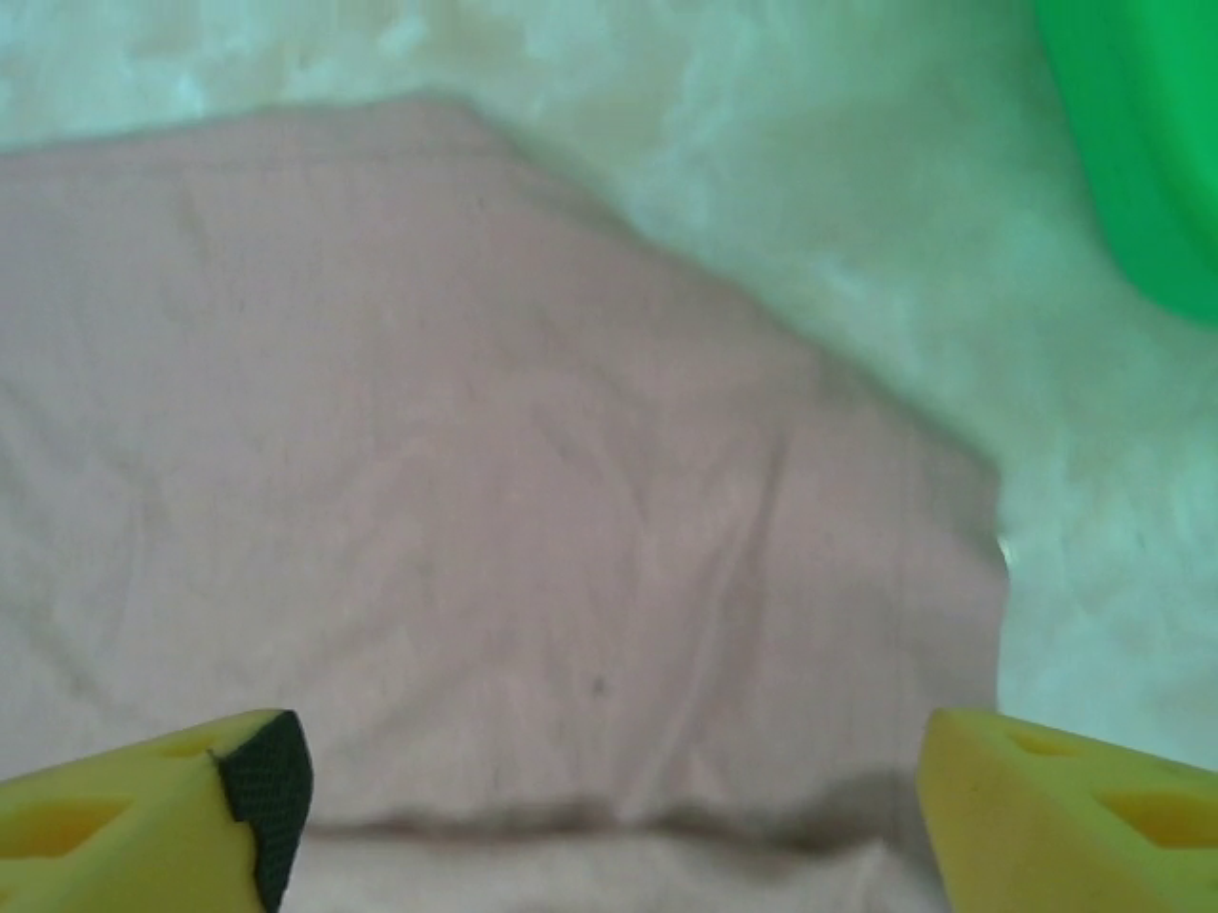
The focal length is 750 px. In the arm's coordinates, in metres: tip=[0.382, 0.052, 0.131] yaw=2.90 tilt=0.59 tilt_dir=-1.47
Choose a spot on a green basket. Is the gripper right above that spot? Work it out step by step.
Green basket: at (1135, 61)
Where the gripper would land: (703, 632)
Offset right in the image: about 0.075 m
Offset up in the image: about 0.097 m
Image right, in the arm's axes = (cos(yaw), sin(yaw)) = (cos(2.90), sin(2.90)) = (-0.971, 0.239)
Image up, in the arm's axes = (-sin(yaw), cos(yaw)) = (-0.239, -0.971)
Move = offset right * image right + offset up * image up = 0.075 * (-0.971, 0.239) + 0.097 * (-0.239, -0.971) = (-0.096, -0.076) m
New position = tip + move = (0.382, 0.052) + (-0.096, -0.076) = (0.286, -0.024) m
Length of the move = sqrt((-0.096)^2 + (-0.076)^2) = 0.122 m
Lined up (within 0.02 m)? 0.122 >= 0.02, so no
